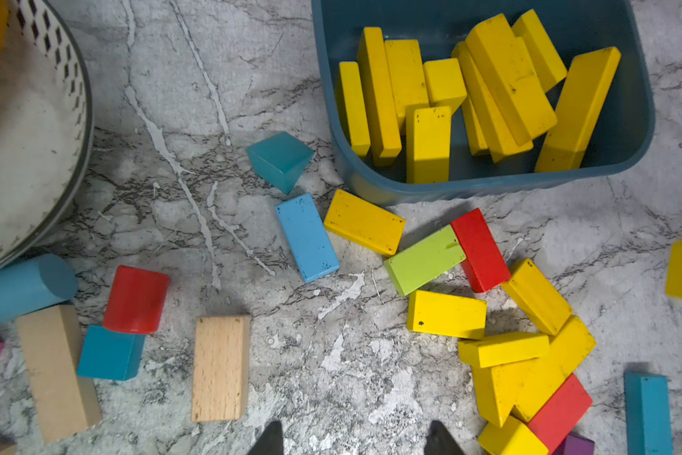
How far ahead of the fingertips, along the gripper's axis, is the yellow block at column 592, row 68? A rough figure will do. 0.20 m
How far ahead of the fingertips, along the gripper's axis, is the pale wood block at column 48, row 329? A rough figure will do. 0.08 m
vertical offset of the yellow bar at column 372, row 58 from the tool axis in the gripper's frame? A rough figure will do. Up: 0.12 m
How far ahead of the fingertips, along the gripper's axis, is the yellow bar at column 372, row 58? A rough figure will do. 0.19 m
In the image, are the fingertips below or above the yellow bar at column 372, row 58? Below
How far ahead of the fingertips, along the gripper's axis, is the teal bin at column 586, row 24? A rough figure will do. 0.23 m
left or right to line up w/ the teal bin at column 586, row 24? Right
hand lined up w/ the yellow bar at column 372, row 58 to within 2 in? No
